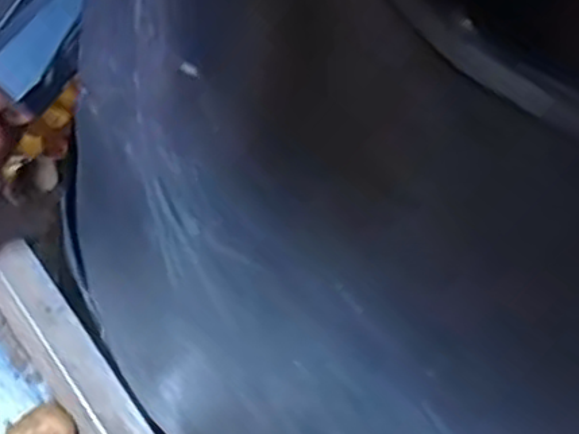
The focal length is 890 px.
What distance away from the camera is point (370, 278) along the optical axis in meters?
0.211

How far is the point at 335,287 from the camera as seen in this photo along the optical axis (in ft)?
0.728

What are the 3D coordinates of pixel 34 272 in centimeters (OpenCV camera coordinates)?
(-14.9, 3.3, 50.9)

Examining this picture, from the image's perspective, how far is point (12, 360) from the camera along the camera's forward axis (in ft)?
1.740

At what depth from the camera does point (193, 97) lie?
22.9 cm

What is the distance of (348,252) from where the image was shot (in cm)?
21.1

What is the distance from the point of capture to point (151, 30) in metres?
0.240

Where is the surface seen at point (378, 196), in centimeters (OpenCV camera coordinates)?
(1.7, -0.4, 19.4)

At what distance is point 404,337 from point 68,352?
317 mm

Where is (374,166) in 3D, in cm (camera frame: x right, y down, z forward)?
(1.6, -1.0, 19.0)

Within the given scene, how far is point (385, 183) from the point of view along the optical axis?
19.1 centimetres

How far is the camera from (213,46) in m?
0.216

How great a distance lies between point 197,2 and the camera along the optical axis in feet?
0.713
